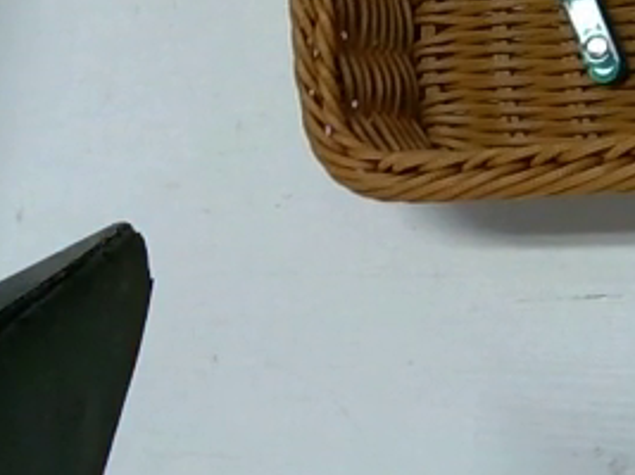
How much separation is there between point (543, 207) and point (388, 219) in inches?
2.52

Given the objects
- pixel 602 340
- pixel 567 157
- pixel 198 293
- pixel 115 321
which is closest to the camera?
pixel 115 321

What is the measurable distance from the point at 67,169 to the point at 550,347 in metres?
0.259

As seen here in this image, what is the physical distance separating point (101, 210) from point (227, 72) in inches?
3.79

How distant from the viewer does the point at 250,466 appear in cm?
39.9

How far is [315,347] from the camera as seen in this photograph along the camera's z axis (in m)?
0.380

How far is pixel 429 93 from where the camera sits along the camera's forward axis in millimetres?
339

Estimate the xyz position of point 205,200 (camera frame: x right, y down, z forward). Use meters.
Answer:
(-0.048, -0.017, 0.415)

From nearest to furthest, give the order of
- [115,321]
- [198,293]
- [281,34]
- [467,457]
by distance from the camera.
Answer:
[115,321] < [467,457] < [281,34] < [198,293]

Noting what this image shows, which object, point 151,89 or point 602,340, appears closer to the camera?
point 602,340

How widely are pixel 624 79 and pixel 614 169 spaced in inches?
2.63

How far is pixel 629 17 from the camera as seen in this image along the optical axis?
296 mm

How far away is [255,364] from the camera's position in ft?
1.305

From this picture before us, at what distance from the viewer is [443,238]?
0.345 m

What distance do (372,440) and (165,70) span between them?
19.0 cm

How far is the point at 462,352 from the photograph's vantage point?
13.43 inches

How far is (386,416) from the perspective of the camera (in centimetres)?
36.0

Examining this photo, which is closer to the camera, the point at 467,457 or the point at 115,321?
the point at 115,321

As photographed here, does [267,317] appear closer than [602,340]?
No

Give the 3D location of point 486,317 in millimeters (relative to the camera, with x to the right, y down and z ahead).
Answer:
(61, 28, 335)

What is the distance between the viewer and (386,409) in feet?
1.181

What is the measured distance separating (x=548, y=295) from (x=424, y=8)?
0.115 metres

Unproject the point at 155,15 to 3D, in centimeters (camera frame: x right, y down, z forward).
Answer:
(-7.4, -10.3, 43.4)
